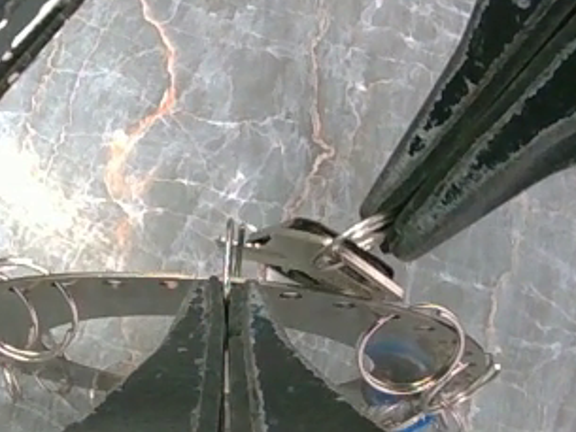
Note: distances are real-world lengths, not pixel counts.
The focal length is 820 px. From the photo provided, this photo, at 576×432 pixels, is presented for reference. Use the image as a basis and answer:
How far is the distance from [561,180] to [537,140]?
10.69 inches

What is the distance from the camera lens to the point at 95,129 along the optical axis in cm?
29.4

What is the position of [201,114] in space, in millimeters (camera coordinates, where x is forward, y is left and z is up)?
(311, 34, 39)

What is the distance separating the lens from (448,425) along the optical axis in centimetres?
31.3

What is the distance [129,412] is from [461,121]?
0.062 metres

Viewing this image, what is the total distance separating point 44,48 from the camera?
29.7 centimetres

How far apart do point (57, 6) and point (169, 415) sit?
25.4 centimetres

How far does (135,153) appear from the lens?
0.297m

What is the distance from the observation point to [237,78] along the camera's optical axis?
0.321 m

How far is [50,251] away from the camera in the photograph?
0.276 metres

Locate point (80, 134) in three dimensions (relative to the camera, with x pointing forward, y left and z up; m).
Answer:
(0.291, 0.076, 0.030)

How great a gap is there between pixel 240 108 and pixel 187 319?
21.2 centimetres

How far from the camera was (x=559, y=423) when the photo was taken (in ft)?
1.091

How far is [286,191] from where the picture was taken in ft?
1.037

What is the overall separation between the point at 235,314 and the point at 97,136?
7.55 inches

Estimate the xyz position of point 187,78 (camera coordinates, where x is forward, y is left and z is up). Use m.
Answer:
(0.313, 0.039, 0.054)

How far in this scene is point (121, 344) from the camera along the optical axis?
0.278 m
